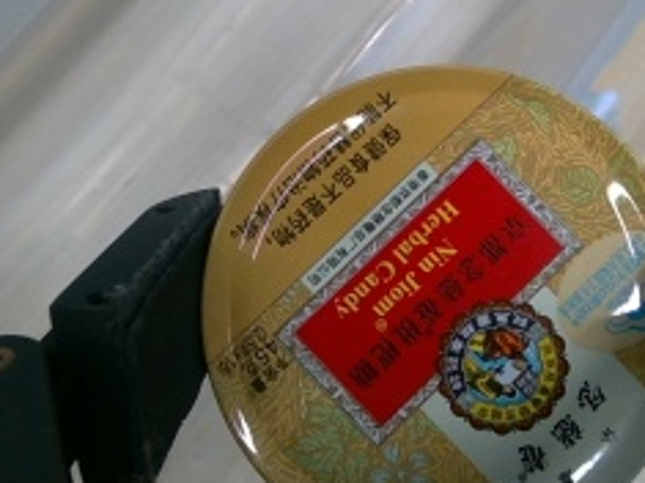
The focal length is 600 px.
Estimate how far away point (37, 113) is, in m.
0.249
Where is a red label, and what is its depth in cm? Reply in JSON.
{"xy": [467, 253], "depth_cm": 7.9}
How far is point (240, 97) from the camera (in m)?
0.249
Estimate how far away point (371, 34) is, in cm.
25.4
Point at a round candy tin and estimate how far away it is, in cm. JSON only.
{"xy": [446, 311], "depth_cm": 7.8}
